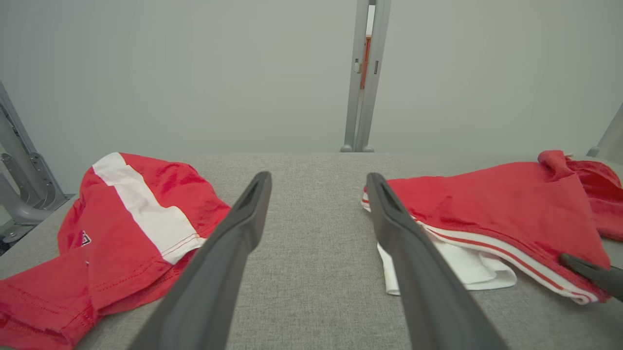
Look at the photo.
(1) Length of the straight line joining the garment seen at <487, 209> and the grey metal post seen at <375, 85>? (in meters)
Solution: Roughly 0.504 m in a straight line.
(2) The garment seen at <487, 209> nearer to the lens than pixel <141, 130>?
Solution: Yes.
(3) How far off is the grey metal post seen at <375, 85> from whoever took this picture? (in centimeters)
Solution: 69.5 cm from the camera.
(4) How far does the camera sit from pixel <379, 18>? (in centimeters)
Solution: I'd estimate 61.0 cm.
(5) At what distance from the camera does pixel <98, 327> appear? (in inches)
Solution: Looks like 7.0 in.
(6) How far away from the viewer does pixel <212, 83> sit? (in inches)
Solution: Roughly 26.1 in from the viewpoint.
